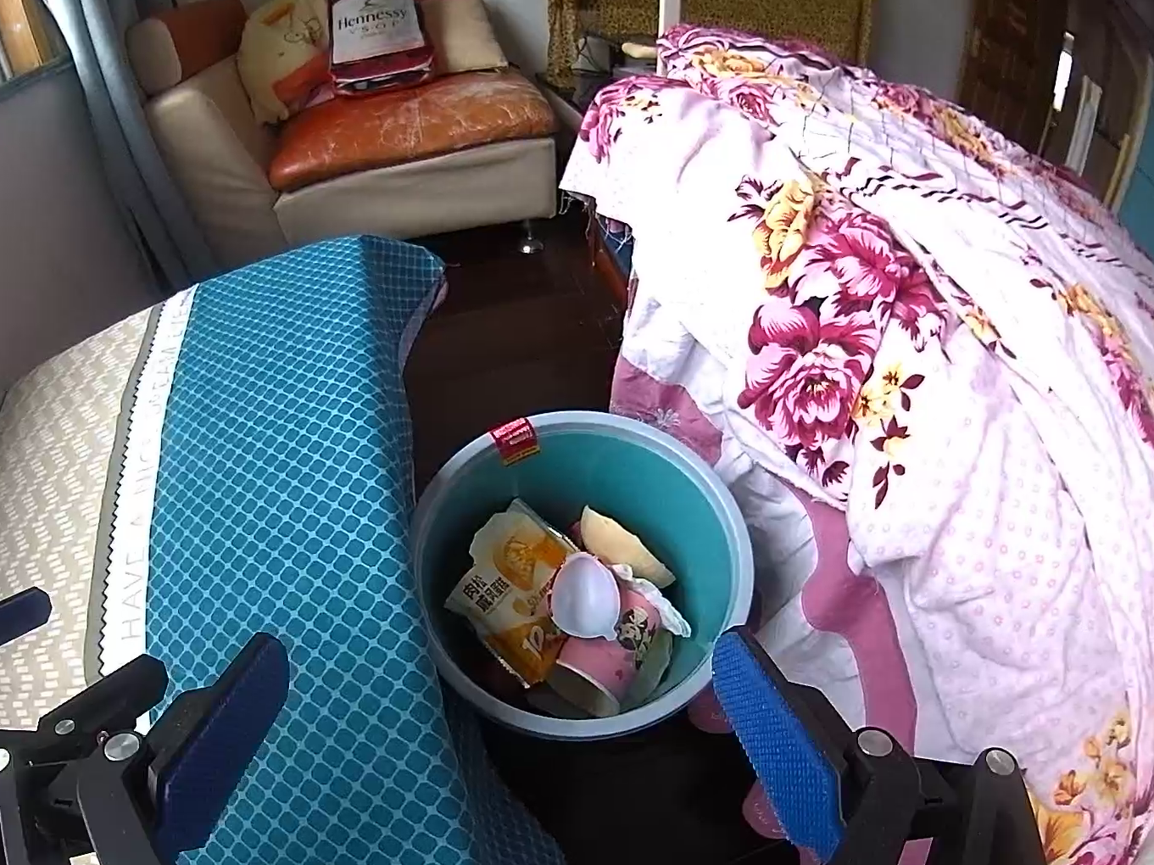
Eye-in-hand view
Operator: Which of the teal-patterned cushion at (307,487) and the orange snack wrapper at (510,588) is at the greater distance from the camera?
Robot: orange snack wrapper
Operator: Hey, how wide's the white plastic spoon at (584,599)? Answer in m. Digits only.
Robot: 0.052
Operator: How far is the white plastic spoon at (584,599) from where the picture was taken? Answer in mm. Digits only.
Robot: 370
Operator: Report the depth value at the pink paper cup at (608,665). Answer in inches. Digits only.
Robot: 13.9
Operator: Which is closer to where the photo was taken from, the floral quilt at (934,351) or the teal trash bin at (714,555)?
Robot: floral quilt
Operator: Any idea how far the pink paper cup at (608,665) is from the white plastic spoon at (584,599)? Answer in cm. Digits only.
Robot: 5.2
